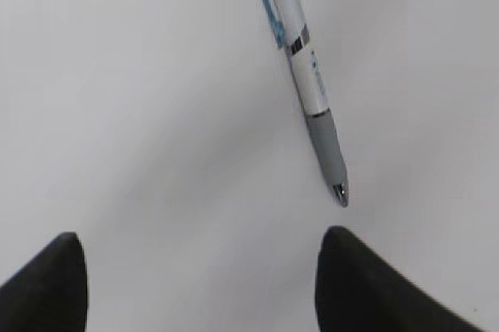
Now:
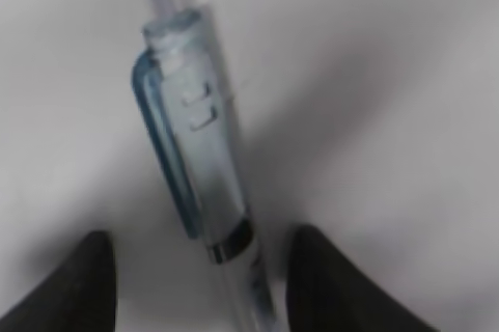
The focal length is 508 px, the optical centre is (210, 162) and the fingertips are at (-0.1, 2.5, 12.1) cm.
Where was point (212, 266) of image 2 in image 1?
[289, 60]
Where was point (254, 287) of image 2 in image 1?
[314, 66]
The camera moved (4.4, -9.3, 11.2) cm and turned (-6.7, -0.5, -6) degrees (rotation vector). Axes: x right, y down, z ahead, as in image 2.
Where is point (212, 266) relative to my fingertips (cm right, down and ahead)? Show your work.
Match in image 1: (289, 60)
Lens distortion: small
With the camera's turn undone = (289, 60) rotated by (6.7, 0.5, 6) degrees = (310, 6)
Shift in y = 6 − 266 = -260 px
Pixels from centre = 6 − 162 = -156 px
Depth = (focal length × move down − pixels from centre × move ahead) ÷ shift = (508 × (-9.3) − (-156) × 11.2) ÷ (-260) = (-4724.4 − (-1747.2)) ÷ (-260) = -2977.2 ÷ (-260) = 11.5 cm
Right of the camera = (x − centre x) × depth ÷ focal length = (212 − 210) × 11.5 ÷ 508 = 0.0 cm
Down from the camera = (y − centre y) × depth ÷ focal length = (266 − 162) × 11.5 ÷ 508 = 2.4 cm
Offset = (right, down, depth) − fingertips = (0.0, 2.4, 11.5) − (-0.1, 2.5, 12.1) = (0.1, -0.1, -0.6) cm
Between the fingers? yes
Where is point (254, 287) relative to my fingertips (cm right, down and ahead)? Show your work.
Match in image 1: (314, 66)
Lens distortion: small
With the camera's turn undone = (314, 66) rotated by (6.7, 0.5, 6) degrees = (335, 15)
Shift in y = 15 − 287 = -272 px
Pixels from centre = 15 − 162 = -147 px
Depth = (focal length × move down − pixels from centre × move ahead) ÷ shift = (508 × (-9.3) − (-147) × 11.2) ÷ (-272) = (-4724.4 − (-1646.4)) ÷ (-272) = -3078 ÷ (-272) = 11.3 cm
Right of the camera = (x − centre x) × depth ÷ focal length = (254 − 210) × 11.3 ÷ 508 = 1.0 cm
Down from the camera = (y − centre y) × depth ÷ focal length = (287 − 162) × 11.3 ÷ 508 = 2.8 cm
Offset = (right, down, depth) − fingertips = (1.0, 2.8, 11.3) − (-0.1, 2.5, 12.1) = (1.1, 0.3, -0.8) cm
Between the fingers? yes
